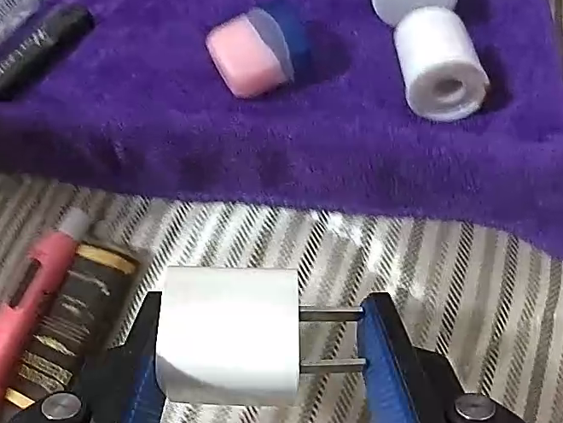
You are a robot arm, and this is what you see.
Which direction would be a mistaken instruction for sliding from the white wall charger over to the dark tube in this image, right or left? Right.
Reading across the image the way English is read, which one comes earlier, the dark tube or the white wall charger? The dark tube.
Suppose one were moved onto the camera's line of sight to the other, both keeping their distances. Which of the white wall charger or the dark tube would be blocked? The dark tube.
